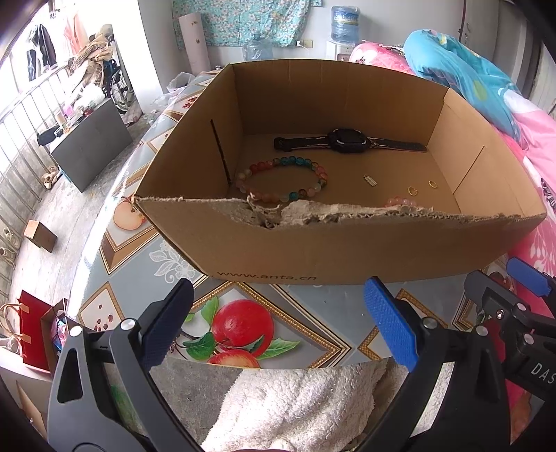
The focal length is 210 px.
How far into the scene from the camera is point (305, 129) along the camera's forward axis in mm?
290

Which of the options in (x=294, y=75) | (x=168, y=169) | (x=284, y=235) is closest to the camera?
(x=284, y=235)

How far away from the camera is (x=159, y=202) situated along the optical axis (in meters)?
0.087

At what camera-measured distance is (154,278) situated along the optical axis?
0.179 m

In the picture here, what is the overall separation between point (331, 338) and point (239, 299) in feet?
0.271

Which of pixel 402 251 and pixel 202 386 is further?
pixel 202 386

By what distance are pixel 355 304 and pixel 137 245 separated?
0.754 feet

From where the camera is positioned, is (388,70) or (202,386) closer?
(388,70)

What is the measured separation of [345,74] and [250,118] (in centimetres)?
14.7

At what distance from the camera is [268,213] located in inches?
3.56

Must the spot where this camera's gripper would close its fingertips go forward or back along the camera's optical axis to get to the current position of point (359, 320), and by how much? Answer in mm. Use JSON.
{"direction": "forward", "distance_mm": 23}

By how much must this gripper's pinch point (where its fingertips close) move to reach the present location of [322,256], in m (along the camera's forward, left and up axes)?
(-0.009, -0.025, 0.014)

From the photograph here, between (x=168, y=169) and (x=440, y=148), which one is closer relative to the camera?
(x=168, y=169)

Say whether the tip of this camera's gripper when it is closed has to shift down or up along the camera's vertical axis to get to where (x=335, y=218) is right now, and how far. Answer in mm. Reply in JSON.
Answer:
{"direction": "up", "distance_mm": 36}

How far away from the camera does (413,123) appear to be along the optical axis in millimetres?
253

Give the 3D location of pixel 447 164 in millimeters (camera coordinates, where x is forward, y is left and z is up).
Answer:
(228, -240, 82)

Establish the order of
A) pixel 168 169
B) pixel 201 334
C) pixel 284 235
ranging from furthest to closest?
1. pixel 201 334
2. pixel 168 169
3. pixel 284 235

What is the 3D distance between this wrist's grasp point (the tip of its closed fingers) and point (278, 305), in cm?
4.9

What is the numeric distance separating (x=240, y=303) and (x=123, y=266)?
142 mm

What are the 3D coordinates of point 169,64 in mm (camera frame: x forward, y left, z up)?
(1305, 960, 1366)

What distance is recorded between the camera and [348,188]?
0.754 feet

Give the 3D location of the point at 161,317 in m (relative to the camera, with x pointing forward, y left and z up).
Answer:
(0.069, 0.047, -0.038)

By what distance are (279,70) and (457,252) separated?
272 millimetres

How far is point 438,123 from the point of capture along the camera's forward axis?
23.4 cm

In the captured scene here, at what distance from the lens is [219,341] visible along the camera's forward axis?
0.149m

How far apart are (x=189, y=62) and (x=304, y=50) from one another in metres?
1.101

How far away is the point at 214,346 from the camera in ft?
0.482
